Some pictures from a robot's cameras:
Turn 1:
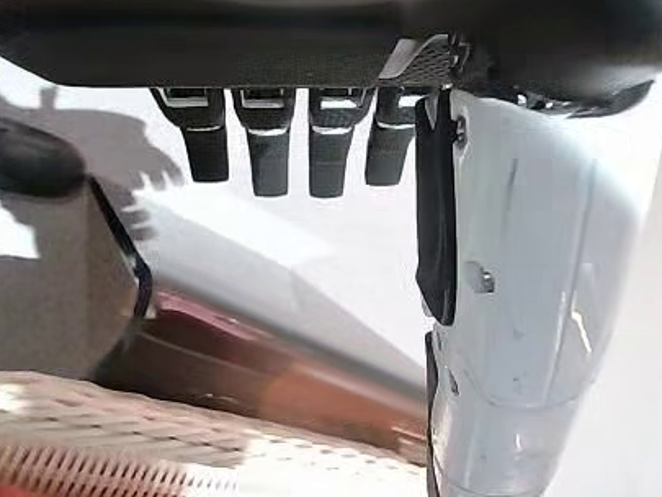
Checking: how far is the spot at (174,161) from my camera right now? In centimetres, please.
60cm
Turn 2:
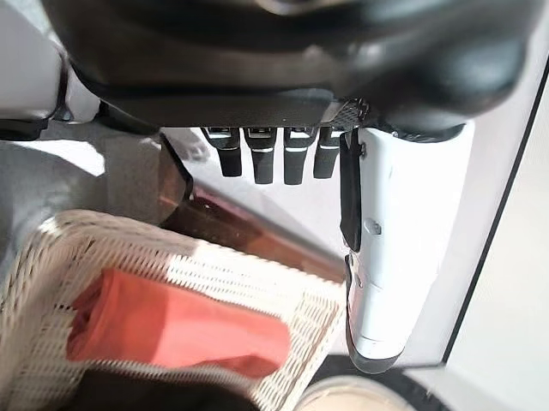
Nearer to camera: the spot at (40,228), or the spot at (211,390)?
the spot at (40,228)
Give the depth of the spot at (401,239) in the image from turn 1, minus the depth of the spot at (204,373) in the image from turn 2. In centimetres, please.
48cm
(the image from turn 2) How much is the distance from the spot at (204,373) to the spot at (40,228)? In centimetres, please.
25cm
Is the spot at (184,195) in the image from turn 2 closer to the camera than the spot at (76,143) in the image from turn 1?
yes
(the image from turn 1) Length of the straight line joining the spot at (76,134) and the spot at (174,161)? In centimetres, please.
11cm
